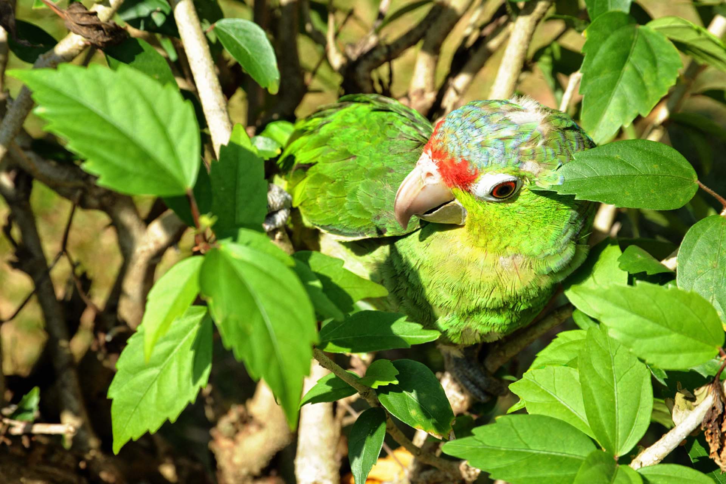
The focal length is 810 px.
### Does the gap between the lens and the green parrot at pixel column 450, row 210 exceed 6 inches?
yes

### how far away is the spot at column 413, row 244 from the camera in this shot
26.6 centimetres

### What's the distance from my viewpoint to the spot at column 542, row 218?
23.8 centimetres

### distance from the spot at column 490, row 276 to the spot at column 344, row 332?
8.0 centimetres

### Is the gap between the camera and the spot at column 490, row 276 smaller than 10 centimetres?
no

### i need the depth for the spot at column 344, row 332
18.4 centimetres

